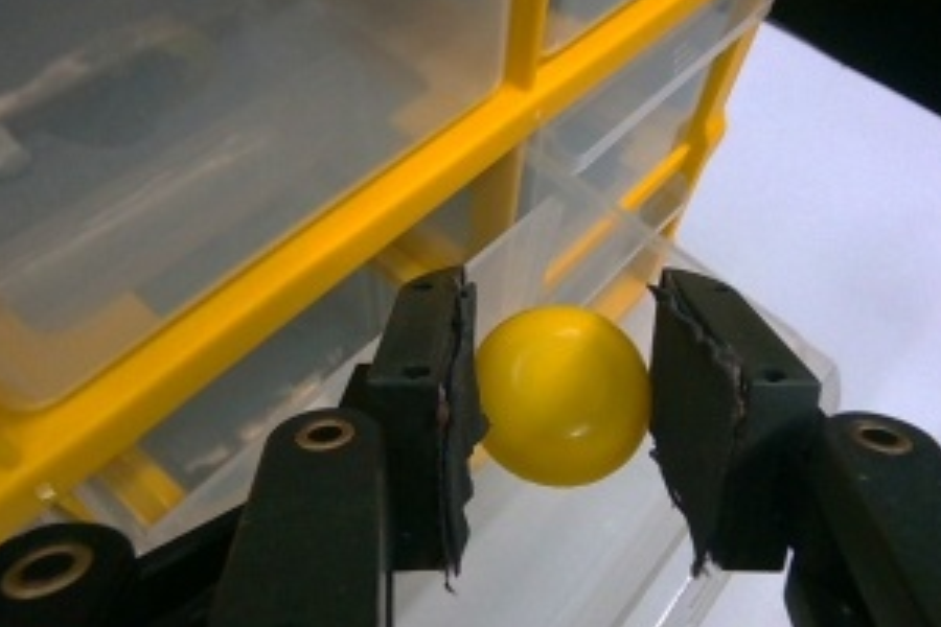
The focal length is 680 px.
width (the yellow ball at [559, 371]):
0.023 m.
